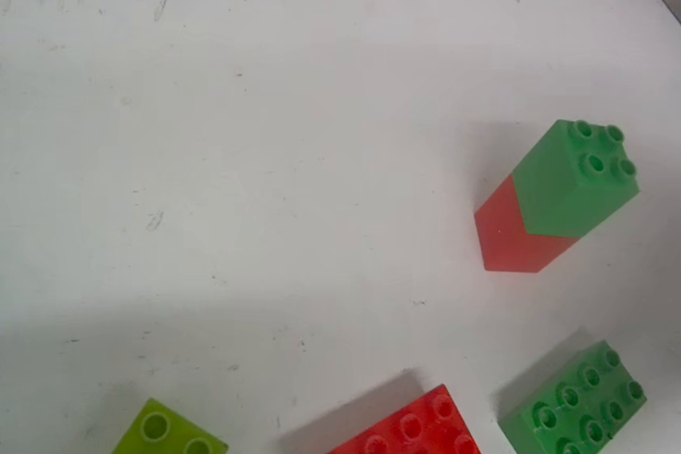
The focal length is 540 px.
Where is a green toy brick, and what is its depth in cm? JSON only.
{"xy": [575, 176], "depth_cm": 21.6}
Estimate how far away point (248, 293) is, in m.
0.228
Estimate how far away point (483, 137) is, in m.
0.317
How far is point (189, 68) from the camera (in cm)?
27.1
